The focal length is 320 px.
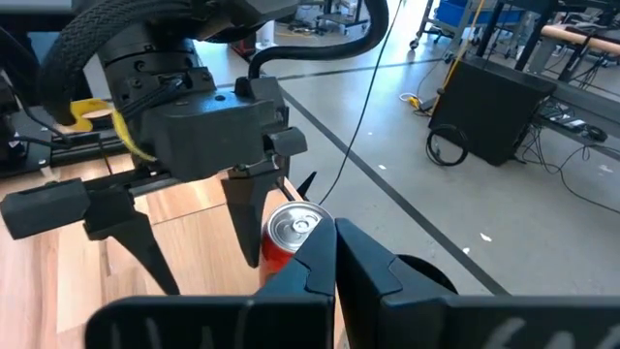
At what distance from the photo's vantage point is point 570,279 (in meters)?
1.493

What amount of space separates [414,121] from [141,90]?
264.8 cm

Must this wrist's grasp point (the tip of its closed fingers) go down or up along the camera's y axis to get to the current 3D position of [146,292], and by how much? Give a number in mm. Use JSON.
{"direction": "down", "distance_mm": 119}

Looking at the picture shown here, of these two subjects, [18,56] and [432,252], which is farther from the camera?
[432,252]

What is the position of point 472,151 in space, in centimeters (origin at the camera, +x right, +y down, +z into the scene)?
(117.8, -17.4, 222.2)

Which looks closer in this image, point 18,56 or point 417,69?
point 18,56

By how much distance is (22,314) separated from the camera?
0.335m

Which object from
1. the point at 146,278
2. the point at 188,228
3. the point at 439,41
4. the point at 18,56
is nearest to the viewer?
the point at 146,278

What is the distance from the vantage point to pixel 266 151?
0.227 m

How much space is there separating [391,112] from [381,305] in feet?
9.138

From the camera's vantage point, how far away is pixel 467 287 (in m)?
1.403

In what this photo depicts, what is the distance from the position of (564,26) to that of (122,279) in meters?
2.729

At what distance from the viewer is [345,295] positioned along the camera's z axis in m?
0.088

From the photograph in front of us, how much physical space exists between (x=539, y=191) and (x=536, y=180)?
4.46 inches

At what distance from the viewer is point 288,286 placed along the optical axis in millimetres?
61

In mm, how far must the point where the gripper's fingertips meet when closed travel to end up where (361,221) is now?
1591

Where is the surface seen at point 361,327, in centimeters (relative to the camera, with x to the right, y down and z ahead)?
(1.3, 3.6, 7.4)

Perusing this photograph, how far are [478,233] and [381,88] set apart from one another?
1.843m

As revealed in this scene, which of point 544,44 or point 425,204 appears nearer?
point 425,204

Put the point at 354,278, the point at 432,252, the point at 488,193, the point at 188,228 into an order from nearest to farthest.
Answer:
the point at 354,278 < the point at 188,228 < the point at 432,252 < the point at 488,193

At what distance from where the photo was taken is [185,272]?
342mm

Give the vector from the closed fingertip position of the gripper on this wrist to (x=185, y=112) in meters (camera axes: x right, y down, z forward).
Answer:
(-0.067, -0.048, 0.035)

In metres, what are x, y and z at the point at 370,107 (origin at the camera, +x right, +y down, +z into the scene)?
(0.554, -0.604, 2.741)

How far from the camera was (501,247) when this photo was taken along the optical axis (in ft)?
5.277

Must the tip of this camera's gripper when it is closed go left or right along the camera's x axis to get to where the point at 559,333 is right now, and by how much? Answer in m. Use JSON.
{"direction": "right", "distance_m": 0.019}

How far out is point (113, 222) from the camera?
0.171 meters

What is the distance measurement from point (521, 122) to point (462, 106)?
0.364 m
